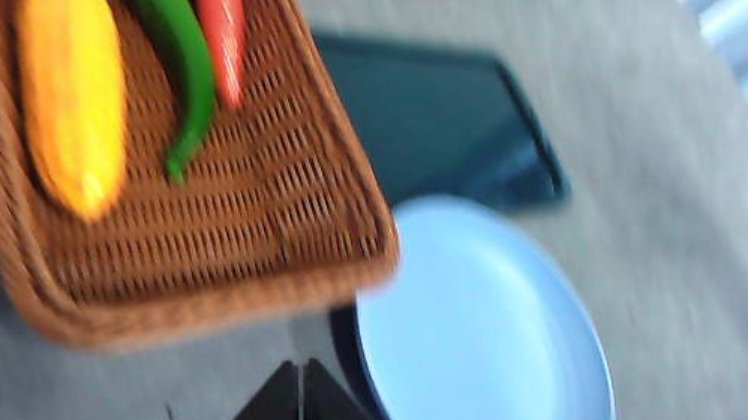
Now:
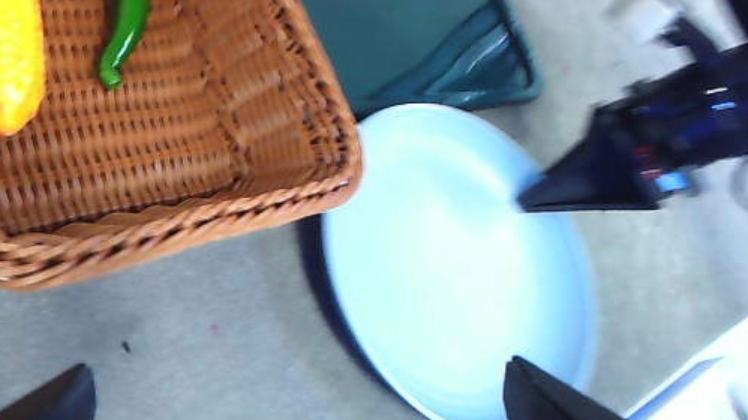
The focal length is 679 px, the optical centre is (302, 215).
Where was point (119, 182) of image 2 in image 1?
[175, 263]
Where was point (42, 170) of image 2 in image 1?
[110, 250]
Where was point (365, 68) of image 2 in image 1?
[401, 174]
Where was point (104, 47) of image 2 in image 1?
[171, 148]
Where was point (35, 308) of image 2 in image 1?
[92, 373]
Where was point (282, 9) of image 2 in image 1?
[328, 119]
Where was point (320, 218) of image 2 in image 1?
[354, 308]
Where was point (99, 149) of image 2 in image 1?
[160, 233]
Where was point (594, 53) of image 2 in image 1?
[623, 169]
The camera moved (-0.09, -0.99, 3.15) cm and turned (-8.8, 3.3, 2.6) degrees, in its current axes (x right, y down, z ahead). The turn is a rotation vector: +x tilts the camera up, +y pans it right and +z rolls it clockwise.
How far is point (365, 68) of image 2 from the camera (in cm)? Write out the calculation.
Same point in image 1: (401, 174)
Lens distortion: small
With the camera's turn undone = (401, 174) rotated by (8.8, -3.3, -2.6) degrees = (359, 64)
Parallax in x = 359 − 365 = -6 px, too small to triangulate
Depth ≈ 44.8 cm
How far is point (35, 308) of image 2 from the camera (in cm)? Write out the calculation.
Same point in image 1: (92, 373)
Lens distortion: small
With the camera's turn undone = (92, 373) rotated by (8.8, -3.3, -2.6) degrees = (59, 278)
Parallax in y = 278 − 308 = -30 px
Pixels from centre = 278 − 215 = 63 px
Depth = (focal length × move down − pixels from centre × move ahead) ÷ parallax = (679 × (-0.99) − 63 × 3.15) ÷ (-30) = (-672.21 − 198.45) ÷ (-30) = -870.66 ÷ (-30) = 29.0 cm
